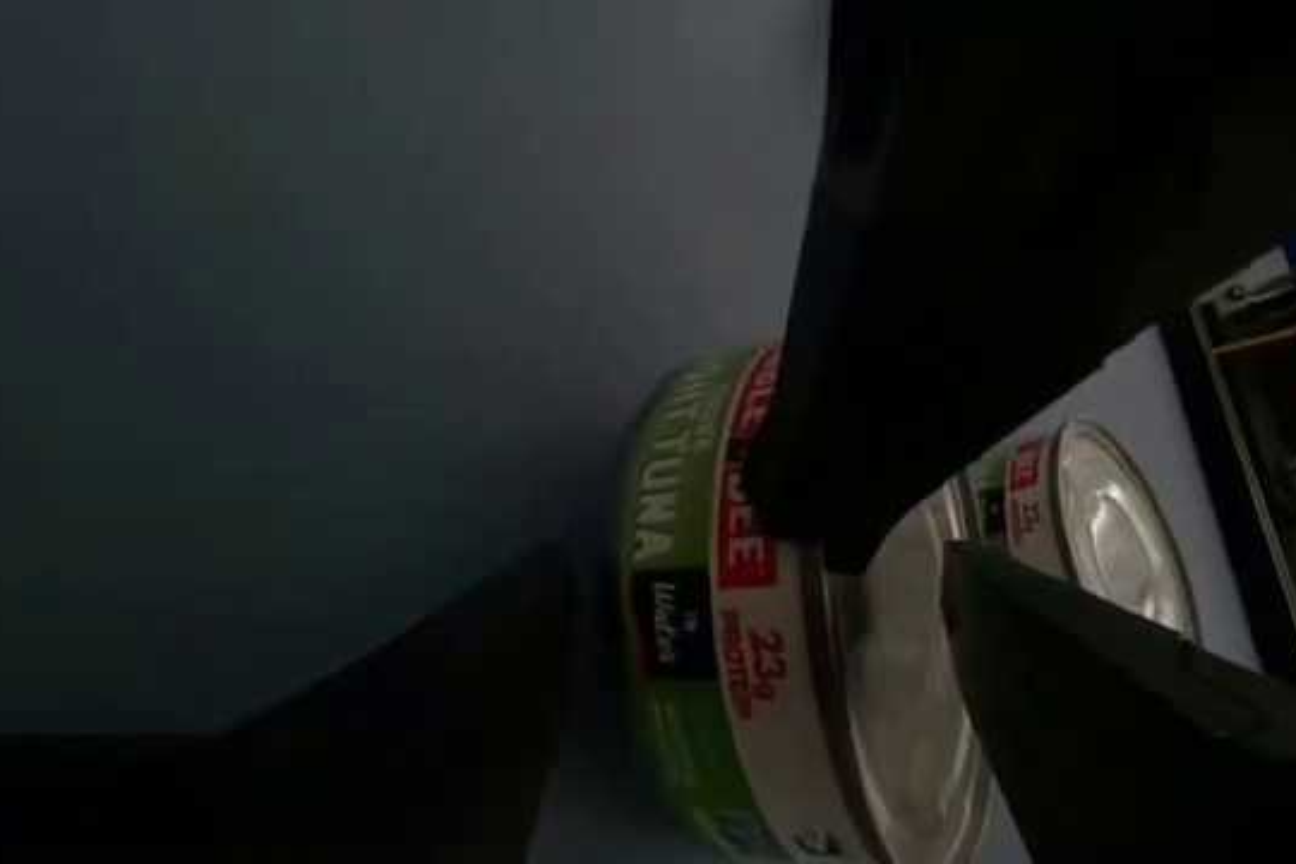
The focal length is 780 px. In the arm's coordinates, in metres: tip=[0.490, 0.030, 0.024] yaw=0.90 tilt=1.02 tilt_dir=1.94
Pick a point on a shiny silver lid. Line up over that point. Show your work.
Shiny silver lid: pixel (910, 680)
Where the gripper would land: (627, 613)
Offset right in the picture ≈ 0.018 m
Offset up in the picture ≈ -0.015 m
Picture right, in the arm's axes = (cos(yaw), sin(yaw)) = (cos(0.90), sin(0.90)) = (0.622, 0.783)
Picture up, in the arm's axes = (-sin(yaw), cos(yaw)) = (-0.783, 0.622)
Move = offset right × picture right + offset up × picture up = 0.018 × (0.622, 0.783) + (-0.015) × (-0.783, 0.622) = (0.023, 0.005) m
Target = tip + move = (0.490, 0.030) + (0.023, 0.005) = (0.513, 0.035) m
Distance to move = √(0.023² + 0.005²) = 0.024 m
Lined up to begin with (within 0.02 m)? 0.024 ≥ 0.02, so no
